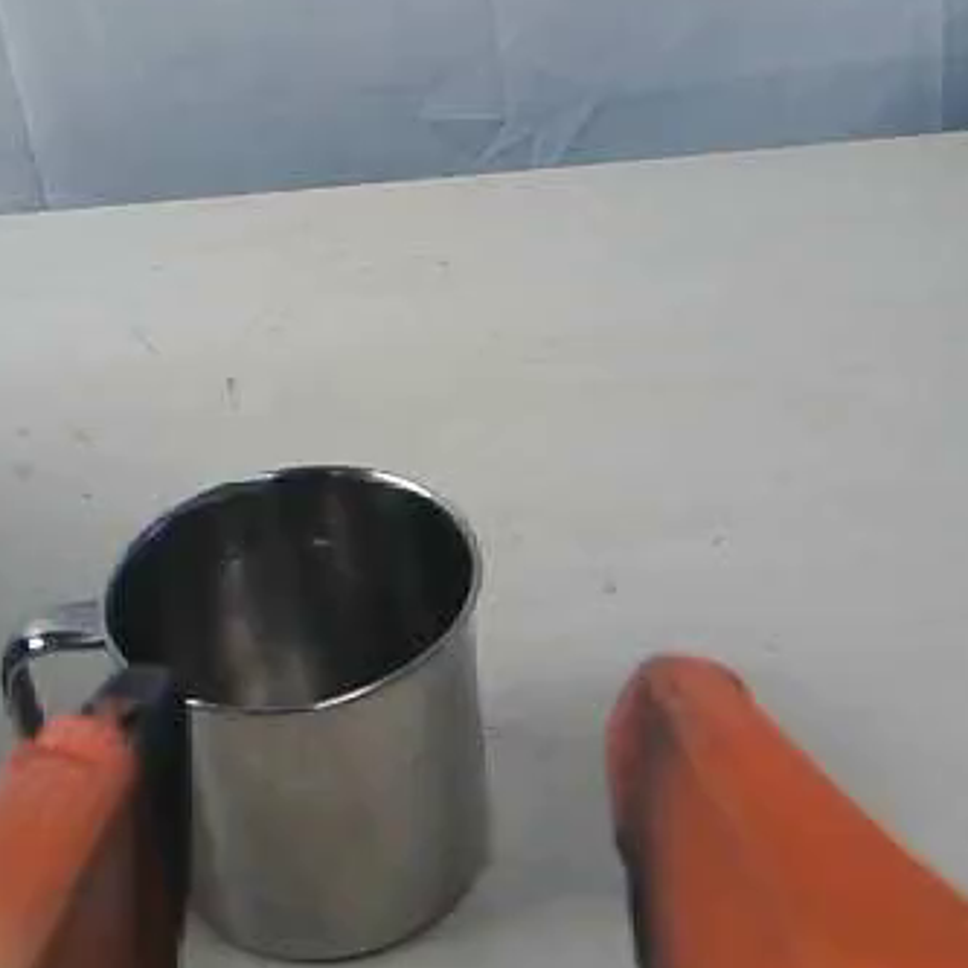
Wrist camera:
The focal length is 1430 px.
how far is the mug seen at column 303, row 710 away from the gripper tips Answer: Close to 16.5 cm.
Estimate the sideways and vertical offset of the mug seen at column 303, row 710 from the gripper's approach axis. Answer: Move the gripper 2.2 cm to the left and 8.5 cm down.
